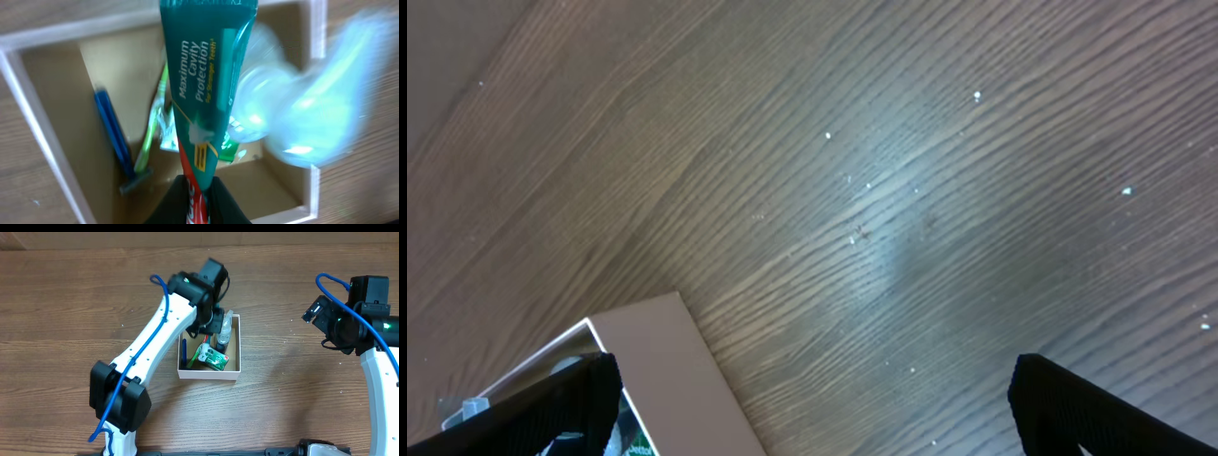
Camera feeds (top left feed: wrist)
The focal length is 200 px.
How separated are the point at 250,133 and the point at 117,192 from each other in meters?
0.162

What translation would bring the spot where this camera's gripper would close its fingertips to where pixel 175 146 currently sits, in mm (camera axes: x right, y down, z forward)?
(-27, 3, 127)

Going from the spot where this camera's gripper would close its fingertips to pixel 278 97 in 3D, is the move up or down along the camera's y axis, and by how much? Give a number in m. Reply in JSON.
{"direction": "up", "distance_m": 0.040}

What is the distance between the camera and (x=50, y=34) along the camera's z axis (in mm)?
109

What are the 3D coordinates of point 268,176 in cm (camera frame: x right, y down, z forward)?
(8.5, 7.9, 25.0)

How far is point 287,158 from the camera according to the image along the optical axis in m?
0.084

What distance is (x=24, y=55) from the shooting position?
4.50 inches

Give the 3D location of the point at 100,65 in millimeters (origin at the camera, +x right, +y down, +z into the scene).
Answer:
(-105, -49, 210)

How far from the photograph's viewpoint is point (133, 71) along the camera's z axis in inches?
8.54

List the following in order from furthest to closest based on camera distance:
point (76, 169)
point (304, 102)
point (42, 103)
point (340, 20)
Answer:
point (340, 20), point (76, 169), point (42, 103), point (304, 102)

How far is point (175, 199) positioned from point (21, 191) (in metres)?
0.274

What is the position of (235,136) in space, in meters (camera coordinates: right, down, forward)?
(0.026, 0.018, 0.150)

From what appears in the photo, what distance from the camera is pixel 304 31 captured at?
0.439 feet

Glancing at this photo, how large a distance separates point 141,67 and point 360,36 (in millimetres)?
265

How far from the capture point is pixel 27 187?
23.9 cm

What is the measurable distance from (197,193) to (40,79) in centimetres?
12.2

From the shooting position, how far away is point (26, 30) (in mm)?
190

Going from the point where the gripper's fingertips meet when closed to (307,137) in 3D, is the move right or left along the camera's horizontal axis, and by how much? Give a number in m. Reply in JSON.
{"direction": "right", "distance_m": 0.042}

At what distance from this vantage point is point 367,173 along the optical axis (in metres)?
0.322

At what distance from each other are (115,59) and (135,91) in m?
0.039

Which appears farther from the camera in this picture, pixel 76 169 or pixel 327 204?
pixel 327 204

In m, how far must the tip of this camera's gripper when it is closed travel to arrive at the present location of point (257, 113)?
0.047

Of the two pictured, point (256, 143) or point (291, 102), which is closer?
point (291, 102)

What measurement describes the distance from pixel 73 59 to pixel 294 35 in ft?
0.610

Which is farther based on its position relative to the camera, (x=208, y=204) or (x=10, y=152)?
(x=10, y=152)

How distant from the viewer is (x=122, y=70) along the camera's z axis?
0.704ft

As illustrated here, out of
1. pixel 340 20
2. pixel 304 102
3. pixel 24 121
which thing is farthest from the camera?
pixel 340 20
